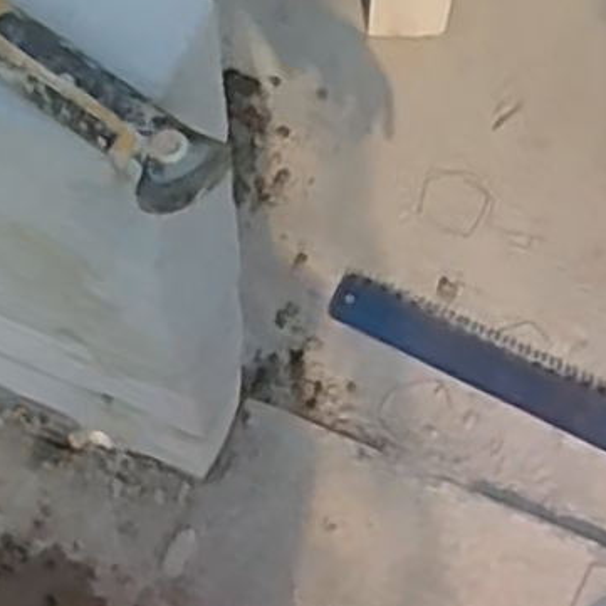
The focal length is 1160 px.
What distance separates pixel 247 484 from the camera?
4.346 ft

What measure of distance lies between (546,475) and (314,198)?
17.21 inches

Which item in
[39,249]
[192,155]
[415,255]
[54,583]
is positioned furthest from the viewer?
[415,255]

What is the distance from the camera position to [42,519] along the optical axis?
131.7cm

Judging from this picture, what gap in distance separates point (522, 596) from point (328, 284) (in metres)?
0.426

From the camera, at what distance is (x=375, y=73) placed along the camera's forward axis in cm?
152.8

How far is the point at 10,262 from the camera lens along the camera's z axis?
0.779 m

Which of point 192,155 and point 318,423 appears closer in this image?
point 192,155

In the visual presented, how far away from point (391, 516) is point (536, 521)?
16.7 cm

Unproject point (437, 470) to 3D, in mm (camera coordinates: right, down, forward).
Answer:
(154, 191, 1340)

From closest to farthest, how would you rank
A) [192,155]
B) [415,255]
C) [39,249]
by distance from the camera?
[192,155] < [39,249] < [415,255]

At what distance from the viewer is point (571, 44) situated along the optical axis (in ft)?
5.057

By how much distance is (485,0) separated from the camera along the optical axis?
1.559 meters

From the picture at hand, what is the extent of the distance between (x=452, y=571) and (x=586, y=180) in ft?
1.720

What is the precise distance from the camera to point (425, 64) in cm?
152.8

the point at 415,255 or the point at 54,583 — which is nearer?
the point at 54,583

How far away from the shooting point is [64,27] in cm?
52.5

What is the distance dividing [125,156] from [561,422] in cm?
97.5

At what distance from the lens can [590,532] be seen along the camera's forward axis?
133.9 cm

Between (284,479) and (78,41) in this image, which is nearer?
(78,41)

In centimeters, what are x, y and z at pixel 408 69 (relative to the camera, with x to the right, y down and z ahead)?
(14.1, -31.0, 152.4)

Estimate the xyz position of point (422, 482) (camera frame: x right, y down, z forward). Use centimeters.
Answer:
(13.6, 20.3, 133.0)

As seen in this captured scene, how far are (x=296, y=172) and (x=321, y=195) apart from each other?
0.146 feet
